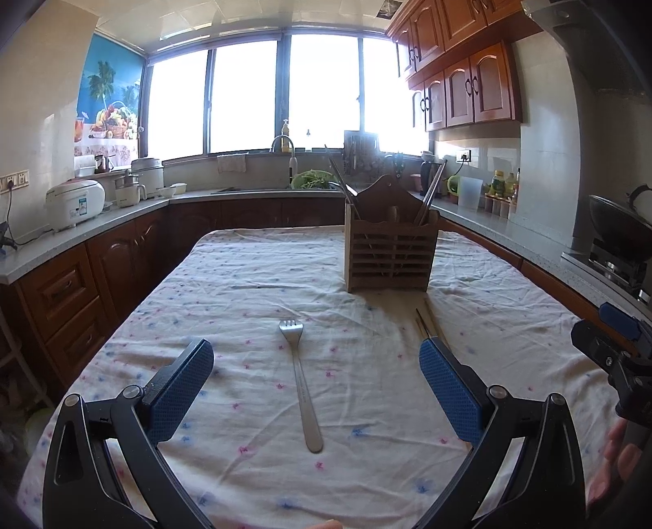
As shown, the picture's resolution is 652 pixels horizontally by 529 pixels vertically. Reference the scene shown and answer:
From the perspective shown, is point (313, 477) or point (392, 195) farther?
point (392, 195)

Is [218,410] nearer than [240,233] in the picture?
Yes

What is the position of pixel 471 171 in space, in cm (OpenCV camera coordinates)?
(109.6, -66.8, 140.7)

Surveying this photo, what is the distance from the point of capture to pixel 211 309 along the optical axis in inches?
13.40

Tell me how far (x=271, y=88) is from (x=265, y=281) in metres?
2.015

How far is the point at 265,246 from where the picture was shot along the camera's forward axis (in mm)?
602

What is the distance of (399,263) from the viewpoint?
0.383 meters

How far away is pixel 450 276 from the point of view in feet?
1.469

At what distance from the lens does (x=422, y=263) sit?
0.382 m

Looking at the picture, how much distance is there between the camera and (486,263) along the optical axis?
0.510 m

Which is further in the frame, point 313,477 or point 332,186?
point 332,186

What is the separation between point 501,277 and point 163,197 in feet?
5.872

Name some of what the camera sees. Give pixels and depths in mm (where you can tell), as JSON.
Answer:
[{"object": "table", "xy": [245, 285], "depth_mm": 410}, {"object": "holder", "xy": [390, 252], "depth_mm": 376}, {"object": "chopsticks", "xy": [422, 321], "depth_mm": 316}, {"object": "counter", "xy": [122, 211]}]

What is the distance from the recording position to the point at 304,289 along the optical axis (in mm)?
404

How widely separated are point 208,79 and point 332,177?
149.3cm

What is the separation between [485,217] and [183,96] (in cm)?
244.7

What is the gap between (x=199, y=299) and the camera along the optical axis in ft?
1.191

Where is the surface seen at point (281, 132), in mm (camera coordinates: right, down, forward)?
(-240, -1016, 1696)
